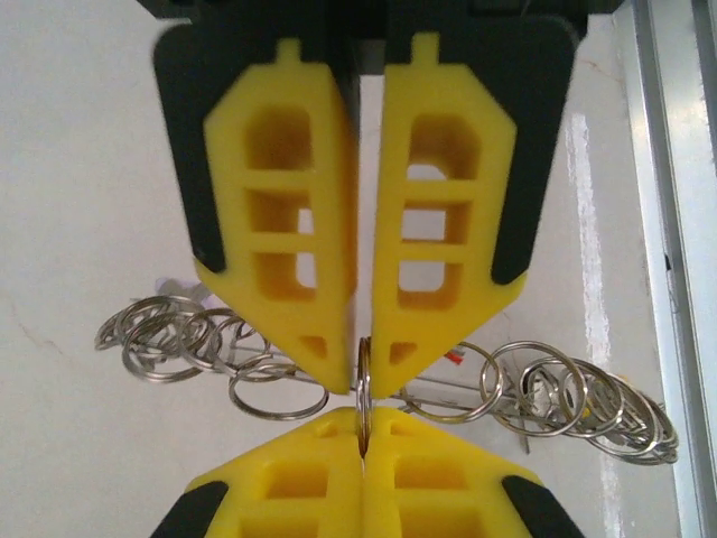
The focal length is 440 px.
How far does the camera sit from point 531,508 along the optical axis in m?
0.056

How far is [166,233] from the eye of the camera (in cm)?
27.1

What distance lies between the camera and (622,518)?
0.214 meters

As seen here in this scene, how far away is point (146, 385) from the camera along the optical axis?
0.856ft

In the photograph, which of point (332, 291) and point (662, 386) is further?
point (662, 386)

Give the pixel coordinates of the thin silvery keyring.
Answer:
(364, 376)

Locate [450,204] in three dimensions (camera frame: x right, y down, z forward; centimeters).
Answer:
(1.5, -1.0, 7.1)

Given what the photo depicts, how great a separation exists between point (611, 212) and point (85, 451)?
33.0 cm

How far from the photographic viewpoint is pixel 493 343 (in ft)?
0.765

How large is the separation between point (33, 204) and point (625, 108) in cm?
36.8

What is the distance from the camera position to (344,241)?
0.076 meters

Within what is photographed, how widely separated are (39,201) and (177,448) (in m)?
0.186

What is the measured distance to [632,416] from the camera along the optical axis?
195 millimetres

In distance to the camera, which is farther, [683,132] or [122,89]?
[122,89]

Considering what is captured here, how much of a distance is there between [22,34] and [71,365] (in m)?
0.236

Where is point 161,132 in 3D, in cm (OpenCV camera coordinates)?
(-12.6, -8.7, 28.1)

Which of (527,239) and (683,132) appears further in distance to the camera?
(683,132)

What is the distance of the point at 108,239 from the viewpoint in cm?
27.7
